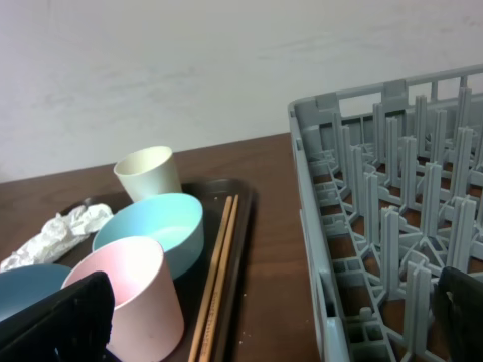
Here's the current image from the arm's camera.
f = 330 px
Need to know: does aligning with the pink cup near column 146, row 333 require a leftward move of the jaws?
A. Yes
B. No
A
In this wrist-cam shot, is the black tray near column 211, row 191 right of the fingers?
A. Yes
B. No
B
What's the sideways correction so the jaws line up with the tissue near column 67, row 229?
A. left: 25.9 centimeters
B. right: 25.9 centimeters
A
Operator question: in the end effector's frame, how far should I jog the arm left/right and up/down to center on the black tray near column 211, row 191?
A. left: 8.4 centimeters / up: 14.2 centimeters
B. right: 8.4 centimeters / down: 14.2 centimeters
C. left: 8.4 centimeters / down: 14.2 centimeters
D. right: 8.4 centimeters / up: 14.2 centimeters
C
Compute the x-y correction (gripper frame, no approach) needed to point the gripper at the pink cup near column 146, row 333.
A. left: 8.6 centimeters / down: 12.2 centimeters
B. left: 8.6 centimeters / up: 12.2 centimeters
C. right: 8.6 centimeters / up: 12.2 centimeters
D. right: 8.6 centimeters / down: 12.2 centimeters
A
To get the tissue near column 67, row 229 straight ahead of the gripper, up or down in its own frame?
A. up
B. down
B
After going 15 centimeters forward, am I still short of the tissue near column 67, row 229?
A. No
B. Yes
B
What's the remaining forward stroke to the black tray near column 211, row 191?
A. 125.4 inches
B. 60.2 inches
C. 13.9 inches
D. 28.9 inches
C
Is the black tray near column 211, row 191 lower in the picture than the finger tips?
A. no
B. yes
A
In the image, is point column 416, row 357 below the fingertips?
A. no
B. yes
B
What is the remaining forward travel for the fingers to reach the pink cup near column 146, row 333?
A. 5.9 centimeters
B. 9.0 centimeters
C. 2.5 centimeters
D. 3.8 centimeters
B
